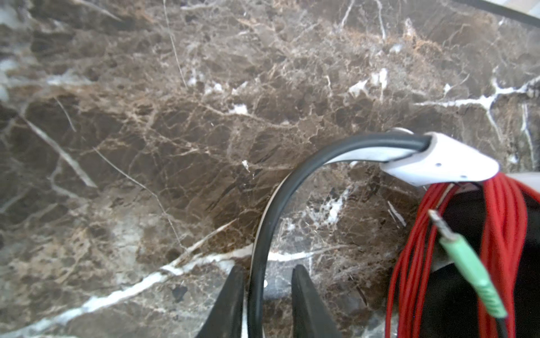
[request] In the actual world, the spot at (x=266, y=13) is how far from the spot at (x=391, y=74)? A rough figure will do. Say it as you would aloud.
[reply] One hundred thirteen millimetres
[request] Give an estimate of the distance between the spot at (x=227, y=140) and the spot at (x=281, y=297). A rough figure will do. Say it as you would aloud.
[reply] One hundred two millimetres
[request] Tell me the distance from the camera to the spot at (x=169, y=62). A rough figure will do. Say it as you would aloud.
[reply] One hundred thirteen millimetres
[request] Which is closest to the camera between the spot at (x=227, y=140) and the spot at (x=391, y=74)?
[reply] The spot at (x=227, y=140)
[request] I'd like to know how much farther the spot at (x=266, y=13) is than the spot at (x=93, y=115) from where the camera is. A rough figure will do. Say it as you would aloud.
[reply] Thirty millimetres
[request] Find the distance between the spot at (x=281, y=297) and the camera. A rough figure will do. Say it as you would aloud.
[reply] One hundred twenty-five millimetres
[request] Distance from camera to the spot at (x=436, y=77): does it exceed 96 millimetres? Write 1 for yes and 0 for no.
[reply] 1
